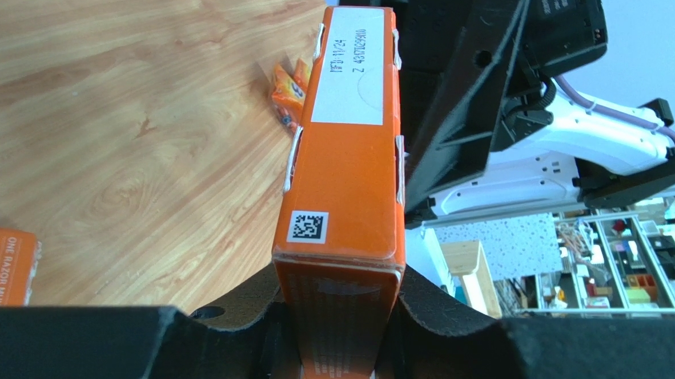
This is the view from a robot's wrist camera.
Question: What's the 3D distance the surface at (x=106, y=196) to the surface at (x=326, y=378)?
Answer: 0.263 m

Question: Judging from the image, how far is the surface at (x=491, y=252) from the surface at (x=538, y=172)?
Answer: 2.278 m

Question: Which one is less deep in the scene, the surface at (x=425, y=214) or the surface at (x=370, y=345)?
Answer: the surface at (x=370, y=345)

Question: i need the depth for the surface at (x=326, y=378)
Answer: 0.121 m

Question: Please tell me the depth of the surface at (x=106, y=196) as seen from the camera.
Answer: 0.300 m

Question: need distance the surface at (x=370, y=345) to the surface at (x=79, y=183)
Answer: 0.284 m

Question: Estimate how far from the lens the surface at (x=79, y=183) is.
Answer: 0.285 m

